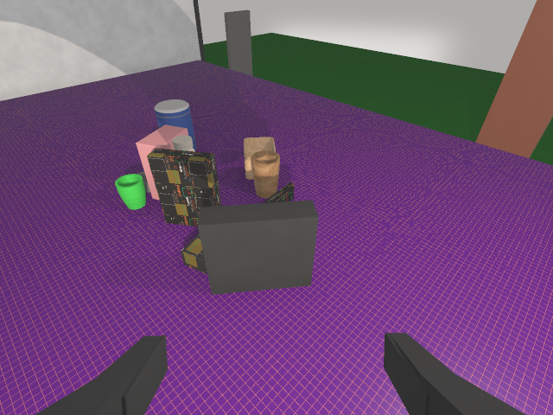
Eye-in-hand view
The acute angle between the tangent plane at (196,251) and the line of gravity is 89°.
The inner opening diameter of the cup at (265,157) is 1.8 in.
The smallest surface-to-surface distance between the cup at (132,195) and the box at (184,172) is 2.2 in.
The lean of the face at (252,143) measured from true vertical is 0°.
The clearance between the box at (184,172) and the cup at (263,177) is 3.4 in.
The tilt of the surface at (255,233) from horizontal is 90°.
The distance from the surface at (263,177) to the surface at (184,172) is 5.9 in.
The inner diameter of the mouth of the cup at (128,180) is 1.4 in.
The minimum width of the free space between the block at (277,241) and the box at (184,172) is 3.8 in.
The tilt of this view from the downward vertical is 52°.
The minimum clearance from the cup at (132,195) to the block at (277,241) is 8.5 in.
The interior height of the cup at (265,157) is 2.9 in.
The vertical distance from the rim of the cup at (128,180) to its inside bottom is 1.9 in.
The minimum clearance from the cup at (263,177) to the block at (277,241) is 6.8 in.
